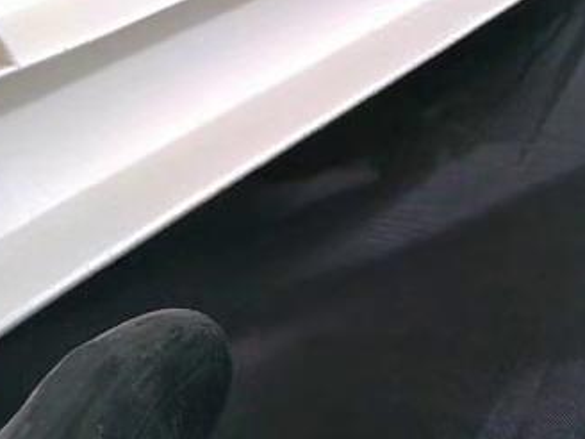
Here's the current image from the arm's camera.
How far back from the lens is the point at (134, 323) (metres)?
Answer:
0.089 metres
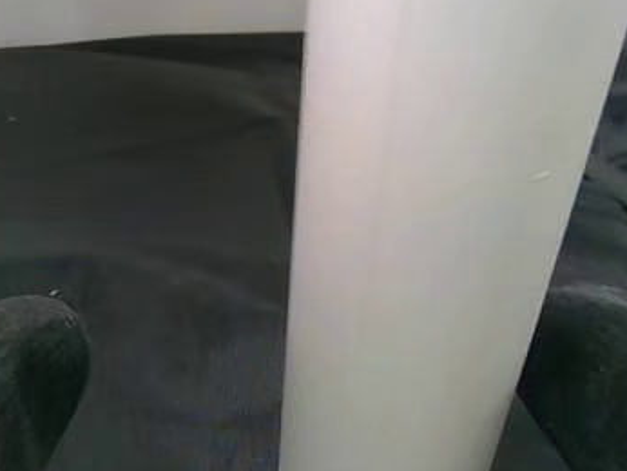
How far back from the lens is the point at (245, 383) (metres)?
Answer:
0.172 metres
